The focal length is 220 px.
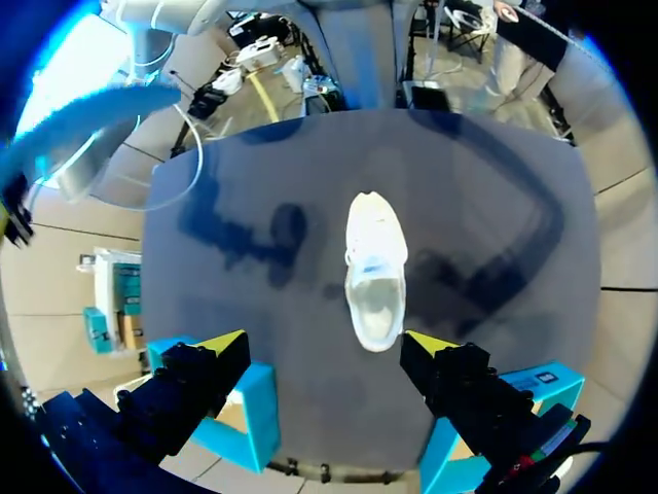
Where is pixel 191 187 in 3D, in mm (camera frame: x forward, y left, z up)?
(585, 436, 209)

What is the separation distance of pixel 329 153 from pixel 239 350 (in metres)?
0.47

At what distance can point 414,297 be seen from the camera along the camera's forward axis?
15.77 inches

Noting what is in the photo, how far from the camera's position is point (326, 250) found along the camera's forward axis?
455 mm

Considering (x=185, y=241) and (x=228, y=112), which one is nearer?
(x=185, y=241)

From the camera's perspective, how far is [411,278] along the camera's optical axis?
40.6cm

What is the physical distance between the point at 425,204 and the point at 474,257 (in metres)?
0.15

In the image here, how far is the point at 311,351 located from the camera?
0.45m

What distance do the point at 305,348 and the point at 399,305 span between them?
0.24 meters

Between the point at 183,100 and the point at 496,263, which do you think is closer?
the point at 496,263

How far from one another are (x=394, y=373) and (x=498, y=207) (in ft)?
1.40

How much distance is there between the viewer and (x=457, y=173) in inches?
15.49

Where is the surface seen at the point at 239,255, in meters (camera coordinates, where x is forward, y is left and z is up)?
(0.511, 0.217, -0.008)

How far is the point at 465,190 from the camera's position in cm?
38.7

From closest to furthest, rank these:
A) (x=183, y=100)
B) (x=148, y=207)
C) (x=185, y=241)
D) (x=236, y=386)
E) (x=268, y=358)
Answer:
1. (x=236, y=386)
2. (x=268, y=358)
3. (x=185, y=241)
4. (x=148, y=207)
5. (x=183, y=100)

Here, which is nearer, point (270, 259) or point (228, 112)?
point (270, 259)

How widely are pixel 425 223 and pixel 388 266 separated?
0.18 metres

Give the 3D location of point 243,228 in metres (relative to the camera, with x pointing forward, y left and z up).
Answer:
(0.514, 0.208, 0.058)

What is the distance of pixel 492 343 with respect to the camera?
1.119 feet

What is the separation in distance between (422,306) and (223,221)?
52.1 cm

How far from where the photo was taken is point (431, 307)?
1.278 feet

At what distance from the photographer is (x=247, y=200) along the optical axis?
51.8cm

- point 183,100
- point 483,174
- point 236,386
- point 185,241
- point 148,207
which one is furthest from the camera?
point 183,100
